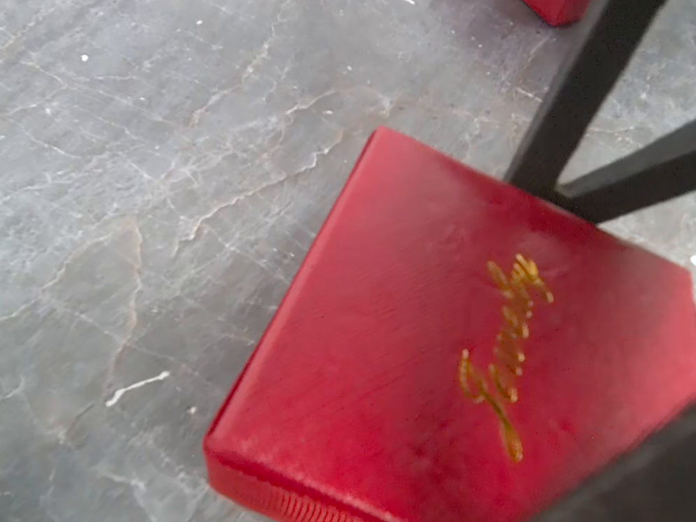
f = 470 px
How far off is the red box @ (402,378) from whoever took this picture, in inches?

Estimated at 3.1 in.

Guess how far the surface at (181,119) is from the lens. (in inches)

About 6.6 in from the camera.

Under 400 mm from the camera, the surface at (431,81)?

Yep.

